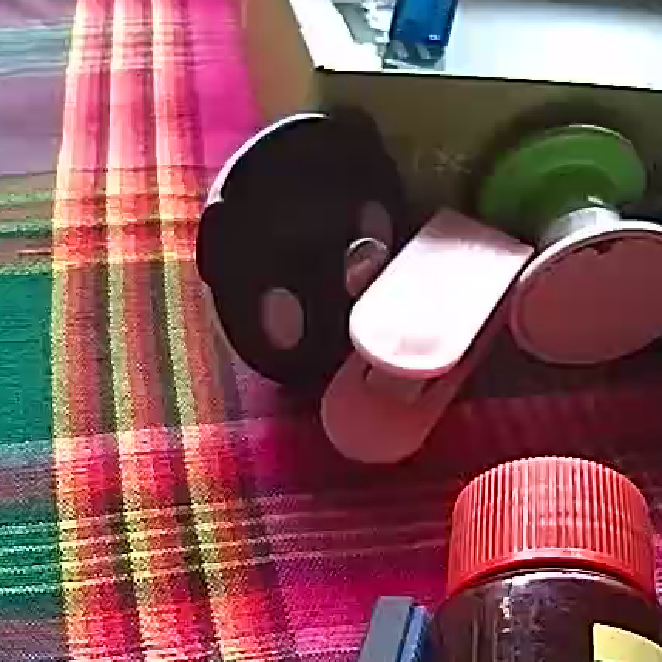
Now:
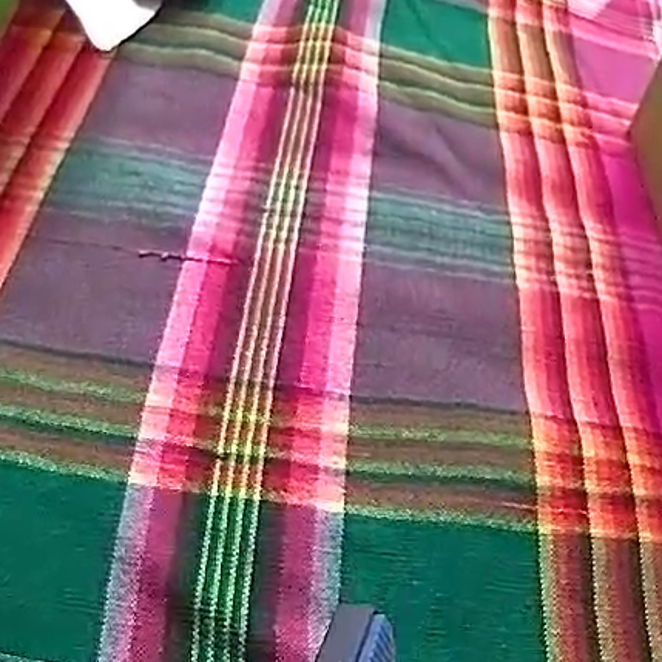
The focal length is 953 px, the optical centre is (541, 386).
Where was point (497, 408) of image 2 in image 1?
[26, 173]
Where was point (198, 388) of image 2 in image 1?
out of view
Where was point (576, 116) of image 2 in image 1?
out of view
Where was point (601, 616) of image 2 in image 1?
[115, 337]
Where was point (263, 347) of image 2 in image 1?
out of view
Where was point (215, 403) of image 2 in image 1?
out of view
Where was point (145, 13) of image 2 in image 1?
out of view
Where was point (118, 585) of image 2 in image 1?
out of view
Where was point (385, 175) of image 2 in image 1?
out of view
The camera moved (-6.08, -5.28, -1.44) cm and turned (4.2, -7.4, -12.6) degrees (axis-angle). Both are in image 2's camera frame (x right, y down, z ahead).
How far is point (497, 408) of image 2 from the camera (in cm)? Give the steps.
Same point in image 1: (26, 173)
Lens distortion: too large to triangulate
Depth by eye ≈ 19.5 cm
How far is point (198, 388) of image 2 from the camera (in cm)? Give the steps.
Same point in image 1: out of view, so can't triangulate
Depth by eye ≈ 17.5 cm
